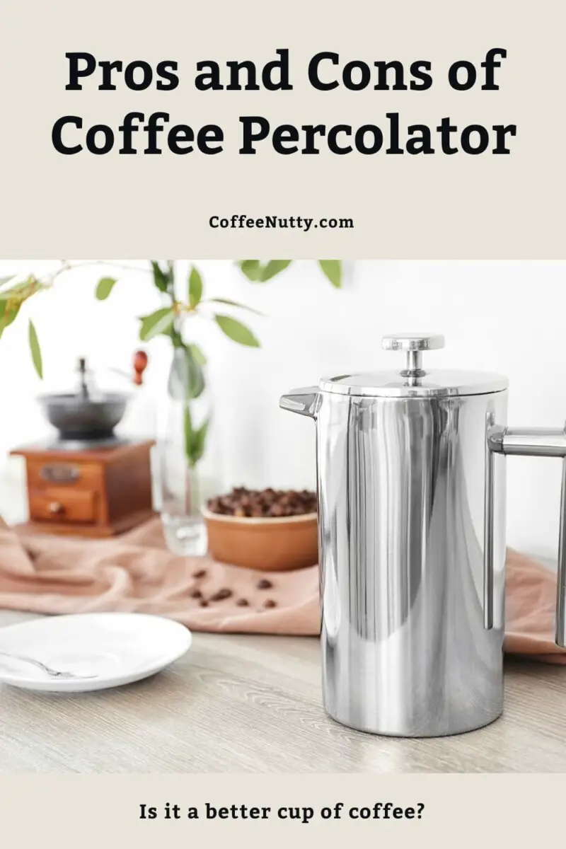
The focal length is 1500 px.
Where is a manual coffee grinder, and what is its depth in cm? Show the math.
Pixel: (88, 463)
Edge pixels: (81, 535), (85, 361)
Size in the image = sqrt((85 - 81)**2 + (535 - 361)**2) = 174 px
Actual size ~ 18.2 cm
Distance = focal length * actual size / size in the image = 1500 * 18.2 / 174 = 156.9 cm
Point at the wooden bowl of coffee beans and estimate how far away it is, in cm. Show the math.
Pixel: (263, 529)
Edge pixels: (206, 525), (318, 532)
Size in the image = sqrt((318 - 206)**2 + (532 - 525)**2) = 112 px
Actual size ~ 10.4 cm
Distance = focal length * actual size / size in the image = 1500 * 10.4 / 112 = 139.3 cm
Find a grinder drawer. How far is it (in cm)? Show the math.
Pixel: (62, 505)
Edge pixels: (30, 504), (95, 506)
Size in the image = sqrt((95 - 30)**2 + (506 - 504)**2) = 65 px
Actual size ~ 6.8 cm
Distance = focal length * actual size / size in the image = 1500 * 6.8 / 65 = 156.9 cm
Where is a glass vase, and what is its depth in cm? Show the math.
Pixel: (184, 455)
Edge pixels: (182, 553), (186, 347)
Size in the image = sqrt((186 - 182)**2 + (553 - 347)**2) = 206 px
Actual size ~ 21.1 cm
Distance = focal length * actual size / size in the image = 1500 * 21.1 / 206 = 153.6 cm
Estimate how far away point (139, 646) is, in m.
1.22
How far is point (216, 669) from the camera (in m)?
1.20
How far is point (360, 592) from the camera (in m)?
1.08
